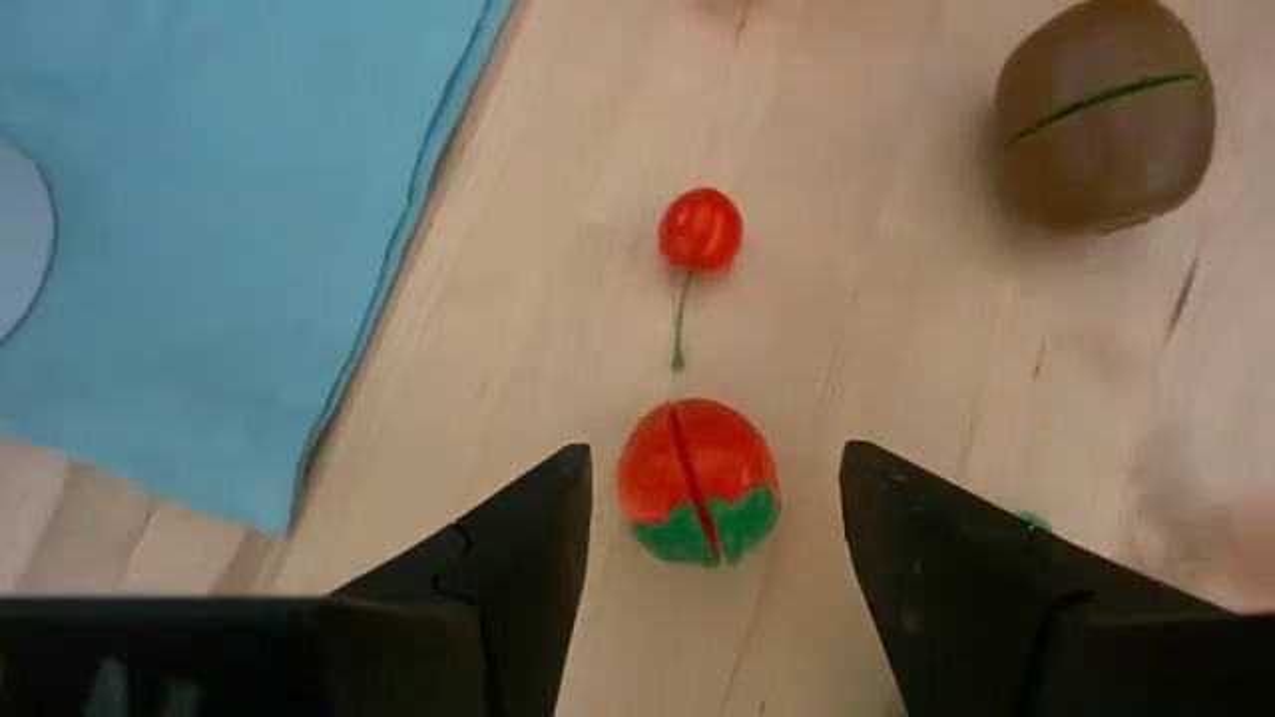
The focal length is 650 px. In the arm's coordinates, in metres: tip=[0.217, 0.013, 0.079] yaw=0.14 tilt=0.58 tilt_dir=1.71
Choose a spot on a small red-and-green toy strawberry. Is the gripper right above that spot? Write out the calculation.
Small red-and-green toy strawberry: at (696, 480)
Spot straight below the gripper: (686, 490)
Offset right in the image: about 0.002 m
Offset up in the image: about 0.002 m
Image right, in the arm's axes = (cos(yaw), sin(yaw)) = (cos(0.14), sin(0.14)) = (0.990, 0.140)
Image up, in the arm's axes = (-sin(yaw), cos(yaw)) = (-0.140, 0.990)
Move = offset right * image right + offset up * image up = 0.002 * (0.990, 0.140) + 0.002 * (-0.140, 0.990) = (0.002, 0.002) m
Goal = tip + move = (0.217, 0.013) + (0.002, 0.002) = (0.219, 0.015) m
Length of the move = sqrt(0.002^2 + 0.002^2) = 0.003 m
Lined up (within 0.02 m)? 0.003 < 0.02, so yes
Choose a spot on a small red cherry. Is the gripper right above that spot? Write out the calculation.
Small red cherry: at (700, 228)
Spot straight below the gripper: (686, 490)
Offset right in the image: about 0.007 m
Offset up in the image: about 0.077 m
Image right, in the arm's axes = (cos(yaw), sin(yaw)) = (cos(0.14), sin(0.14)) = (0.990, 0.140)
Image up, in the arm's axes = (-sin(yaw), cos(yaw)) = (-0.140, 0.990)
Move = offset right * image right + offset up * image up = 0.007 * (0.990, 0.140) + 0.077 * (-0.140, 0.990) = (-0.004, 0.077) m
Goal = tip + move = (0.217, 0.013) + (-0.004, 0.077) = (0.213, 0.090) m
Length of the move = sqrt((-0.004)^2 + 0.077^2) = 0.077 m
Lined up (within 0.02 m)? 0.077 >= 0.02, so no
